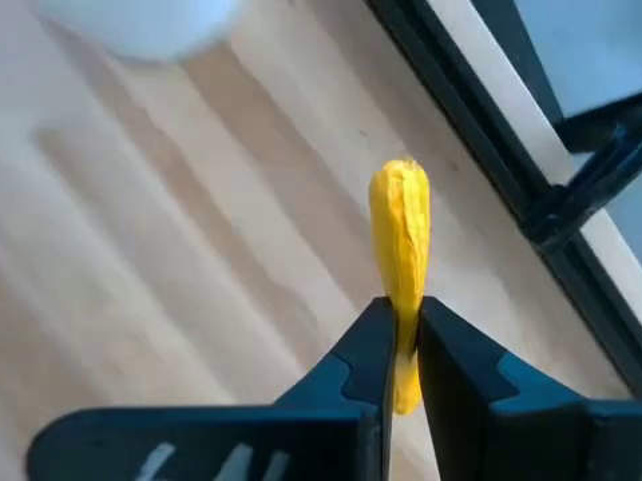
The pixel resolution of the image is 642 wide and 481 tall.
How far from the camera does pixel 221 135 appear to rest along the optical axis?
0.777ft

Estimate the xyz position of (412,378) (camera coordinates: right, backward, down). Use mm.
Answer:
(22, -104, 34)

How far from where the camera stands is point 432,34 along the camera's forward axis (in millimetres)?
211

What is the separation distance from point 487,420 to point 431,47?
19.9cm

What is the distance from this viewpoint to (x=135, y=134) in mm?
240

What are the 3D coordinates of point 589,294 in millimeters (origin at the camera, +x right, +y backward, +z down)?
(147, -223, 30)

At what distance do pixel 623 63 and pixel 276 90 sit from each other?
0.641ft

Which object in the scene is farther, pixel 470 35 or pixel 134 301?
pixel 134 301

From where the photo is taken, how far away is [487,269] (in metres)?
0.236

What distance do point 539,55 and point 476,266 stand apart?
0.124 m

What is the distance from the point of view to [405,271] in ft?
0.319

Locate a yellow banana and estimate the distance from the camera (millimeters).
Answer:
[400, 238], 95 millimeters

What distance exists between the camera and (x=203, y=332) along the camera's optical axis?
252mm

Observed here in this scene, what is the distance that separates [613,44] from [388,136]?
139 mm

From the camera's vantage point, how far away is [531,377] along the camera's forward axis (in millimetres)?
63

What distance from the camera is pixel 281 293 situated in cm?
24.6
